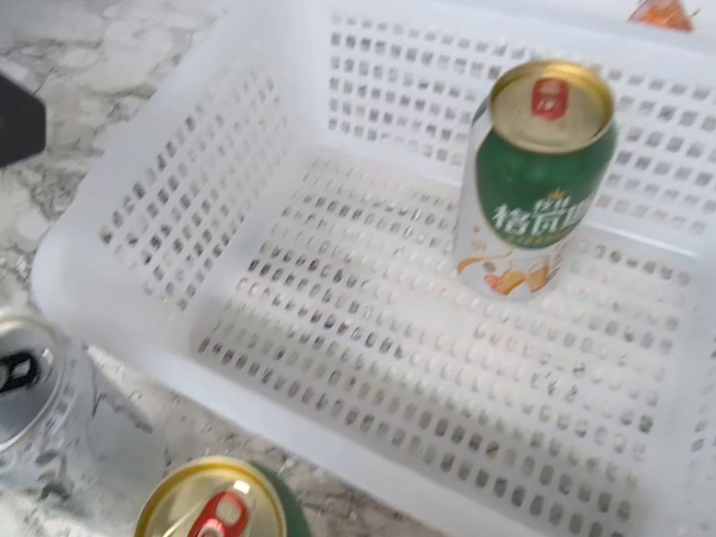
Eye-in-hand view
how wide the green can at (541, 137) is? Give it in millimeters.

Approximately 59 mm.

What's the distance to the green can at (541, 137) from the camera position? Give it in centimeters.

Approximately 24 cm.

